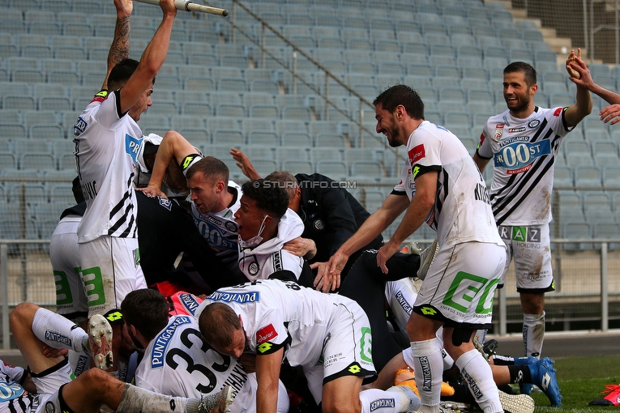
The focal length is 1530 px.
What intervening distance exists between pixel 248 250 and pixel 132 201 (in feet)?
2.51

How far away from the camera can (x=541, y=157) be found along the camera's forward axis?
11.4 m

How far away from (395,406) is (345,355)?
0.53 metres

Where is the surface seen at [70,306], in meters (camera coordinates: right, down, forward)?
(-1.59, 0.67, 10.19)

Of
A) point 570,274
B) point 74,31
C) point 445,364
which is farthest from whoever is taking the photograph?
point 74,31

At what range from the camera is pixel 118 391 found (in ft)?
23.7

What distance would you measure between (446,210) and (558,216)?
1184 centimetres

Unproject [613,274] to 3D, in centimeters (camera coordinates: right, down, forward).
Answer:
(399, 89, 2014)

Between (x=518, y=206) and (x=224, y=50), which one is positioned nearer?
(x=518, y=206)

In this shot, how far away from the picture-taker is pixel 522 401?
30.4 feet

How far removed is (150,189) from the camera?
9.93 m

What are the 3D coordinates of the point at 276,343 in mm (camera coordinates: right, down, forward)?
(-160, 663, 7385)

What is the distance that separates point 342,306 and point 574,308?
11519 millimetres

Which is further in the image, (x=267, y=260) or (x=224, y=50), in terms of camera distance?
(x=224, y=50)

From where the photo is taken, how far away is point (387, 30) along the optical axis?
30551mm

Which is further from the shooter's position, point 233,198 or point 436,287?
point 233,198

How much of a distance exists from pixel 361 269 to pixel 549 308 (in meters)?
9.45

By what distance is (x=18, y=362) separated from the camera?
48.5ft

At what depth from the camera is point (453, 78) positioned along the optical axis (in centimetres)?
2871

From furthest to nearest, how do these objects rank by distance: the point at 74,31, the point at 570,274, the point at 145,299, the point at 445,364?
the point at 74,31 > the point at 570,274 > the point at 445,364 > the point at 145,299

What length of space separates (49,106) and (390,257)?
13929mm

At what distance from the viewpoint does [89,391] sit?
23.8 feet

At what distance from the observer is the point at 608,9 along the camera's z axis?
106 ft
